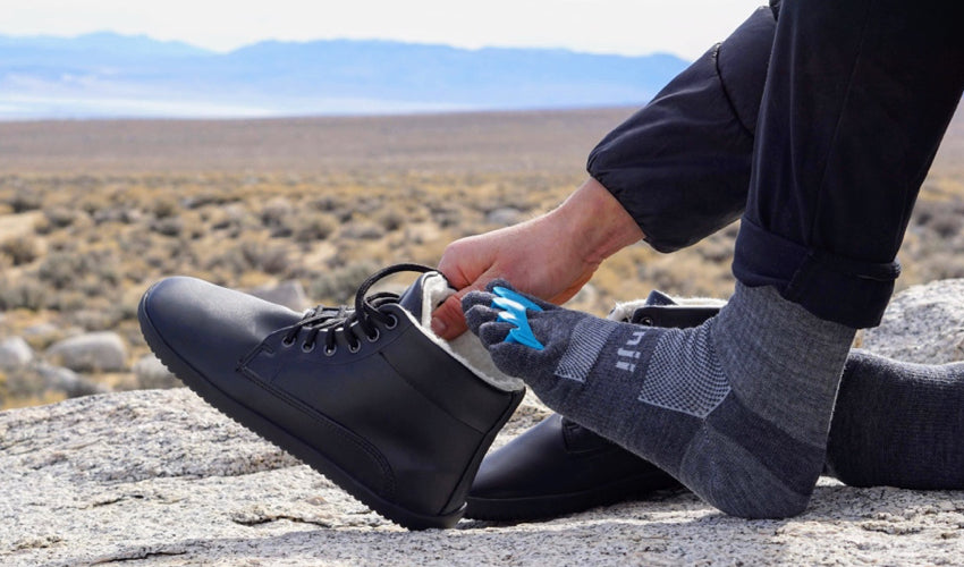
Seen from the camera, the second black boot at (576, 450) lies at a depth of 125.7 cm.
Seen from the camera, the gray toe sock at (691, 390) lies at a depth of 113.5 cm.
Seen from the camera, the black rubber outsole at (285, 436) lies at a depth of 123.8 cm.
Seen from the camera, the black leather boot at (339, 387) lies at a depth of 122.3 cm.
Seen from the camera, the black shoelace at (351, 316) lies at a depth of 126.3 cm.
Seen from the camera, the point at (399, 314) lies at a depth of 120.5 cm.
